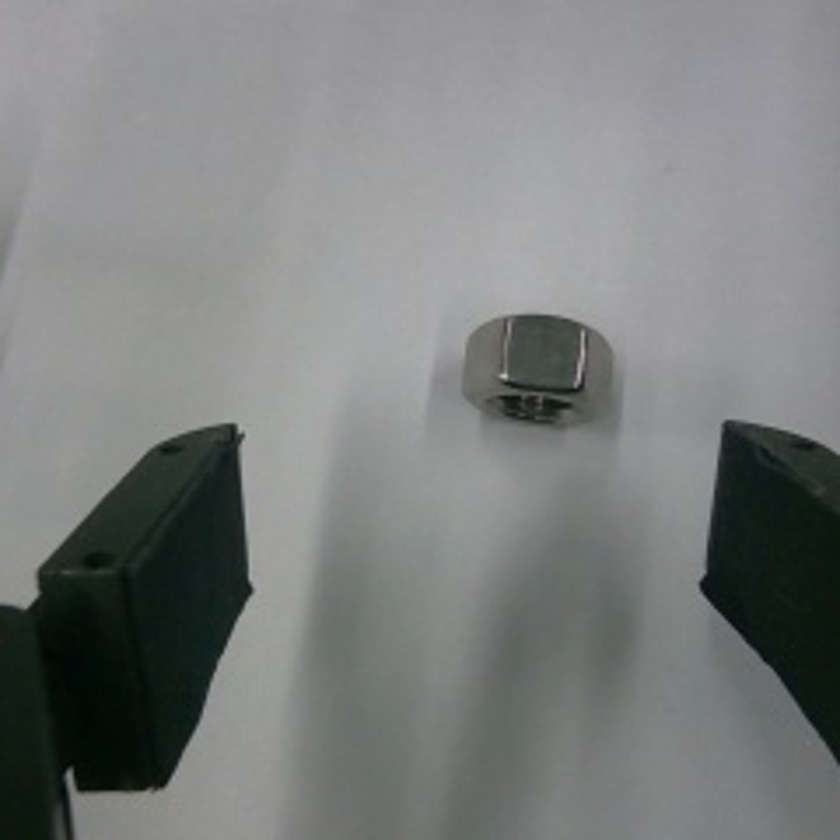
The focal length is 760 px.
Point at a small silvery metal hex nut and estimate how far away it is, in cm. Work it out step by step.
Position in the image: (540, 358)
Endpoints: (467, 369), (610, 369)
Size in pixels = 610 − 467 = 143 px
Physical size ≈ 2.2 cm
Depth = focal length × physical size / size in pixels = 760 × 2.2 / 143 = 11.7 cm
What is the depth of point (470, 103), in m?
0.149
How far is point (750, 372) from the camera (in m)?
0.133
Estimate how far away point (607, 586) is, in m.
0.125
